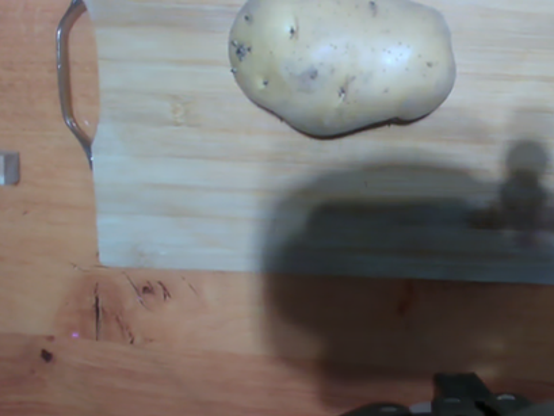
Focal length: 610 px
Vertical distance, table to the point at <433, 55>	2.6 inches.
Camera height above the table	15.7 inches.
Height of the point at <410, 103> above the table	2.3 inches.
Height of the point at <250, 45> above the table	2.5 inches.
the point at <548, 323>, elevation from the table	0.0 inches.
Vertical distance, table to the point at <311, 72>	2.9 inches.
